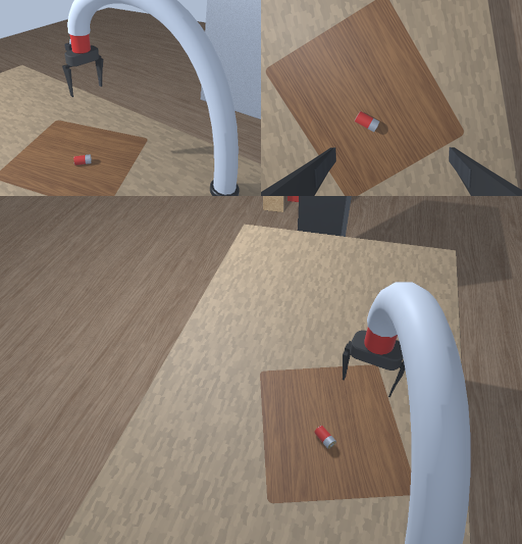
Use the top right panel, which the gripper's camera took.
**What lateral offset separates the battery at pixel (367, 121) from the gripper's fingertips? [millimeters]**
Left: 66 mm.

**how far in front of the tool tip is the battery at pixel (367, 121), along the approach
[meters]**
0.237 m.

